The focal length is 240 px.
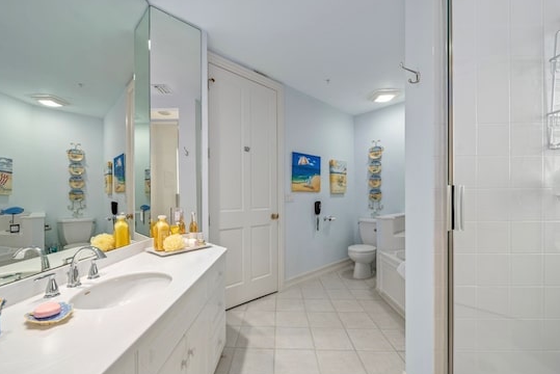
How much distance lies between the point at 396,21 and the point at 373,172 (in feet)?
7.36

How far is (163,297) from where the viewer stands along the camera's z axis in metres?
0.88

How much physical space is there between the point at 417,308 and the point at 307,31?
7.26 feet

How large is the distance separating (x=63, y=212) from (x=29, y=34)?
74 centimetres

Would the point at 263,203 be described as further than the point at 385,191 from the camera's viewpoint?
No

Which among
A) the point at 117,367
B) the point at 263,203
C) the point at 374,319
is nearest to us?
the point at 117,367

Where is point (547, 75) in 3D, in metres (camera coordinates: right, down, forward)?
(1.35, -0.56, 1.26)

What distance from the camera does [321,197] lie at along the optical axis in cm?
356

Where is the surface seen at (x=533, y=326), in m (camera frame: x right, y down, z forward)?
(1.31, 0.73, 1.25)

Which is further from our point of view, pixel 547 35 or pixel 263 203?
pixel 263 203

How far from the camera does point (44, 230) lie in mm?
967

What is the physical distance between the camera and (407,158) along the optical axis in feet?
4.70

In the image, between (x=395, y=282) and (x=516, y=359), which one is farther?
(x=395, y=282)

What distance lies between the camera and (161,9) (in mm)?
1832

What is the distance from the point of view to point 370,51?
239 centimetres

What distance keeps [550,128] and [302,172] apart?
2.26 m

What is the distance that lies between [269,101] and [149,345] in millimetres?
2608

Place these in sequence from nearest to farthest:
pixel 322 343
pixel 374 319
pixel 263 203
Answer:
pixel 322 343
pixel 374 319
pixel 263 203

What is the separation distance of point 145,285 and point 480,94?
6.41ft

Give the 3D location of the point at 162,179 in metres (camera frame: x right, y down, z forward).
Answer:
(-0.90, -0.06, 1.78)

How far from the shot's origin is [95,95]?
1218 mm

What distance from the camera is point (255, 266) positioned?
8.62ft

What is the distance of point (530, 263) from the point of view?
125 centimetres
